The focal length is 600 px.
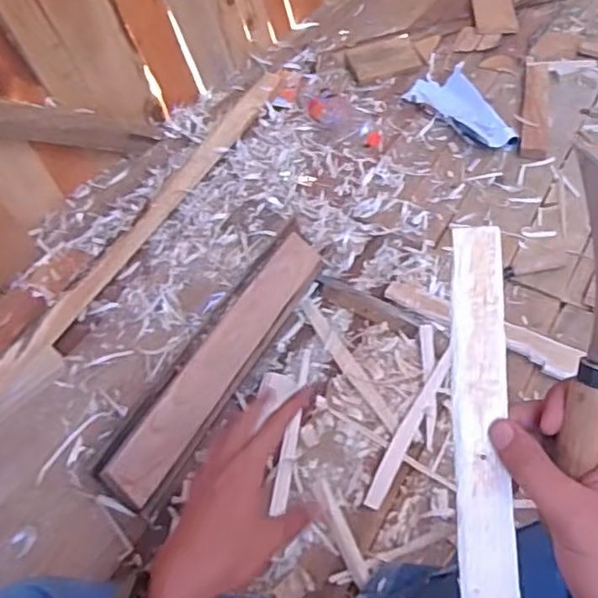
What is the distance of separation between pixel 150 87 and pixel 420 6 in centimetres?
73.2

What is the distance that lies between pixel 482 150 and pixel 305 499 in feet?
2.164

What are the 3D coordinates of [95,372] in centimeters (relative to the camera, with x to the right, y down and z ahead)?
(-26.6, 8.7, 91.9)

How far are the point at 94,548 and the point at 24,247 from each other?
0.468 metres

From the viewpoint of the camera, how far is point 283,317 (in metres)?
0.901

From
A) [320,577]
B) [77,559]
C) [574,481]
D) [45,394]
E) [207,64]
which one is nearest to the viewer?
[574,481]

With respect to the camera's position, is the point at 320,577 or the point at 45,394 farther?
the point at 45,394

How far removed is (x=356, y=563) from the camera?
727 mm

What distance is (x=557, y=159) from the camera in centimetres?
102.2

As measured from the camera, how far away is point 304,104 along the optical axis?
3.975ft

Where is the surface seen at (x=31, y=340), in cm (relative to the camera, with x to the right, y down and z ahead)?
(-34.7, 4.2, 90.9)

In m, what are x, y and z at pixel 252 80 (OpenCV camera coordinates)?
(-0.097, -0.464, 1.248)

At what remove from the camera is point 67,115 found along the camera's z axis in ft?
3.315

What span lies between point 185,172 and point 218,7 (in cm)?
36.5

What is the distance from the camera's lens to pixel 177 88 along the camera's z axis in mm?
1171

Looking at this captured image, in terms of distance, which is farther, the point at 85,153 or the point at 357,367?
the point at 85,153

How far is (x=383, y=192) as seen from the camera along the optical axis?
103.4 cm

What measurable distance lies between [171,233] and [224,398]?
1.078ft

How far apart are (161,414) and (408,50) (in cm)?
90.0

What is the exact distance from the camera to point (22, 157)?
0.987 metres

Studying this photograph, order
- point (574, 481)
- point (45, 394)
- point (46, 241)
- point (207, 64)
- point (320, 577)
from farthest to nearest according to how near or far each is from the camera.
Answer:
point (207, 64) → point (46, 241) → point (45, 394) → point (320, 577) → point (574, 481)

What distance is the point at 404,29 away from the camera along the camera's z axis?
1.304m

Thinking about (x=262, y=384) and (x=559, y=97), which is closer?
(x=262, y=384)
